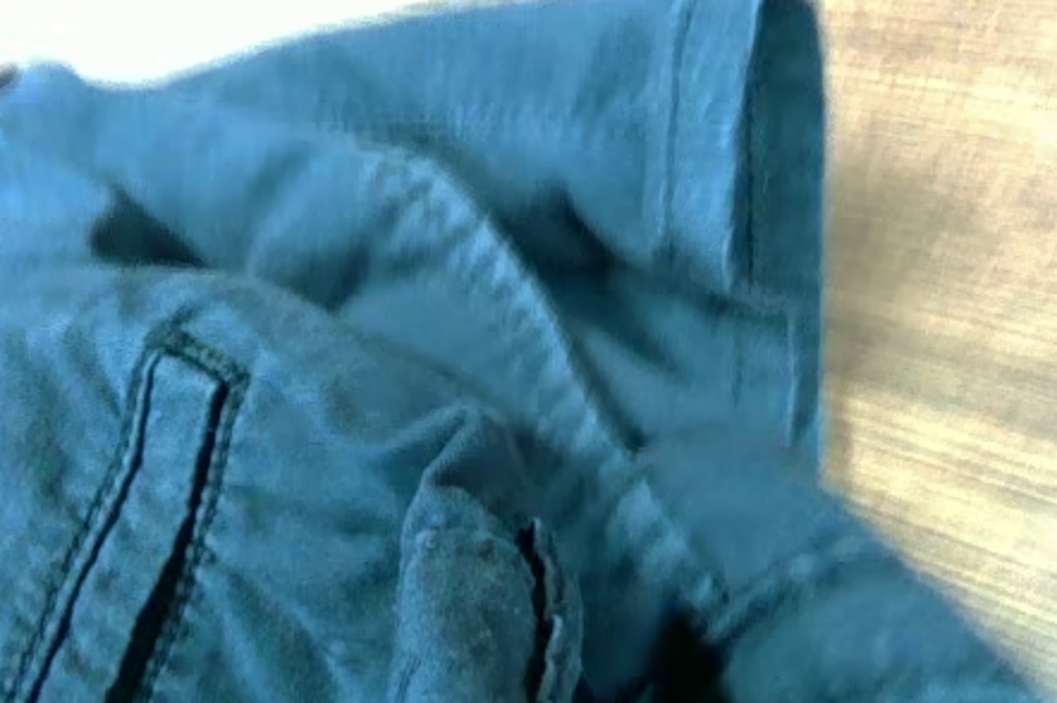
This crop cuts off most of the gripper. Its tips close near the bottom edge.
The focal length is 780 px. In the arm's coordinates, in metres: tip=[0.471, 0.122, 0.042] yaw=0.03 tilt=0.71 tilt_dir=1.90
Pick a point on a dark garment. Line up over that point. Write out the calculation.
Dark garment: pixel (295, 347)
Spot straight below the gripper: (600, 671)
Offset right in the picture ≈ -0.035 m
Offset up in the picture ≈ 0.048 m
Picture right, in the arm's axes = (cos(yaw), sin(yaw)) = (cos(0.03), sin(0.03)) = (1.000, 0.030)
Picture up, in the arm's axes = (-sin(yaw), cos(yaw)) = (-0.030, 1.000)
Move = offset right × picture right + offset up × picture up = -0.035 × (1.000, 0.030) + 0.048 × (-0.030, 1.000) = (-0.036, 0.047) m
New position = tip + move = (0.471, 0.122) + (-0.036, 0.047) = (0.435, 0.169) m
Distance to move = √((-0.036)² + 0.047²) = 0.059 m
Lined up to begin with (within 0.02 m)? 0.059 ≥ 0.02, so no
